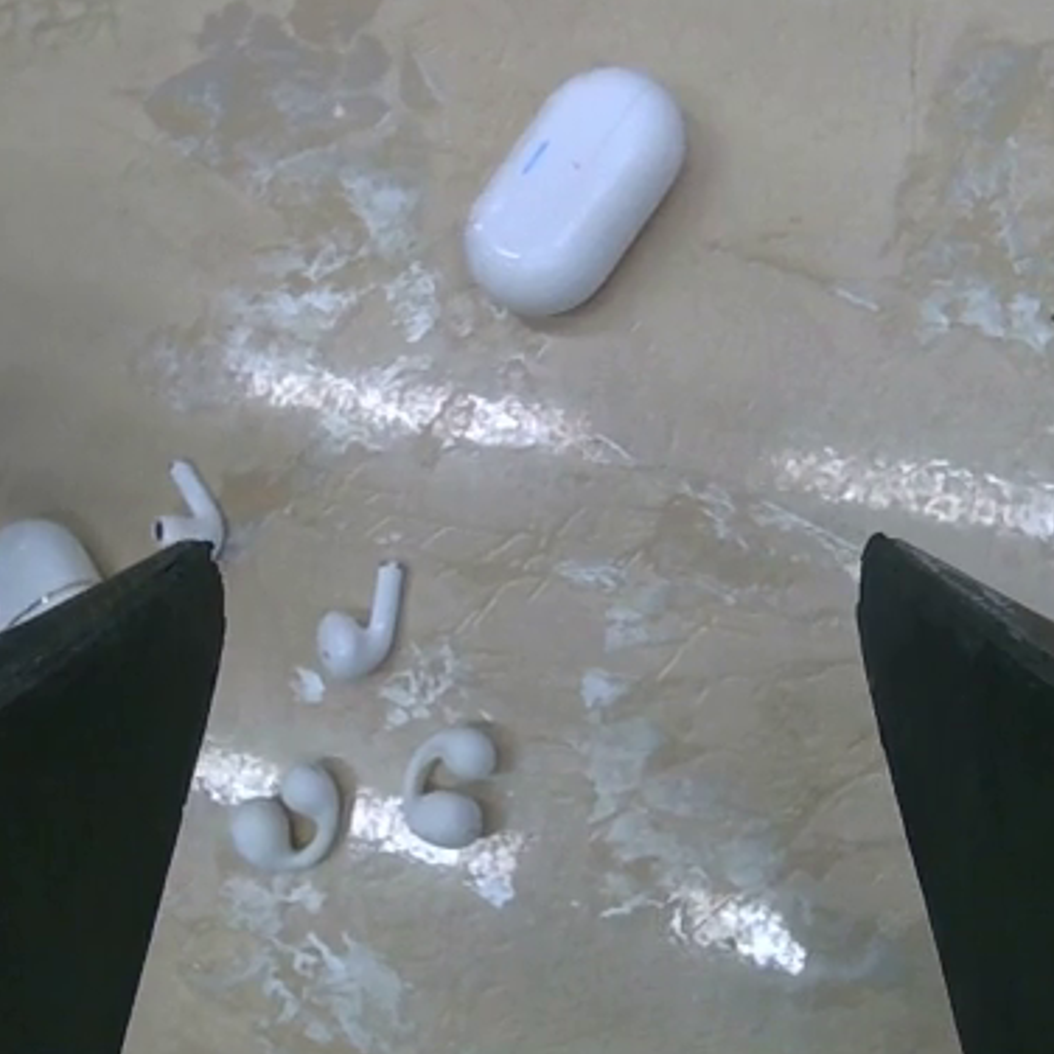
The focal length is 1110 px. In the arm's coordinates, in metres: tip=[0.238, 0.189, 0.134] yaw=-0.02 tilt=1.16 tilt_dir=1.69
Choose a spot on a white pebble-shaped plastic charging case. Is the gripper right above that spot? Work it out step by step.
White pebble-shaped plastic charging case: at (576, 189)
Going straight down, the gripper lands at: (698, 634)
Error right in the image ≈ -0.021 m
Error up in the image ≈ 0.104 m
Image right, in the arm's axes = (cos(yaw), sin(yaw)) = (cos(-0.02), sin(-0.02)) = (1.000, -0.020)
Image up, in the arm's axes = (-sin(yaw), cos(yaw)) = (0.020, 1.000)
Move = error right × image right + error up × image up = -0.021 × (1.000, -0.020) + 0.104 × (0.020, 1.000) = (-0.019, 0.104) m
Goal = tip + move = (0.238, 0.189) + (-0.019, 0.104) = (0.219, 0.293) m
Length of the move = √((-0.019)² + 0.104²) = 0.106 m
Lined up (within 0.02 m)? 0.106 ≥ 0.02, so no
